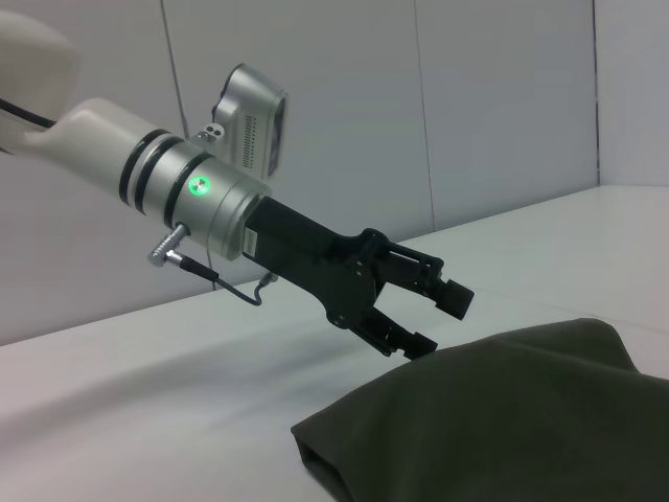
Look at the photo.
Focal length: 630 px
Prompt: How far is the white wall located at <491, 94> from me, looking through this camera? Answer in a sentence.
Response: The camera is 1.066 m from the white wall located at <491, 94>.

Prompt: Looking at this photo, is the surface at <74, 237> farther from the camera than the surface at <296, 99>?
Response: no

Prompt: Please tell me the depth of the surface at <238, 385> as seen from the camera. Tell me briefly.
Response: 0.533 m or so.

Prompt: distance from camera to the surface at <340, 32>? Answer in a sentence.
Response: That's 0.900 m.

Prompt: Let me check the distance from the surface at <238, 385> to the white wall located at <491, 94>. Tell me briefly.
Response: Close to 0.735 m.

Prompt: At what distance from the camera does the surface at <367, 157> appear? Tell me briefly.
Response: About 0.958 m from the camera.

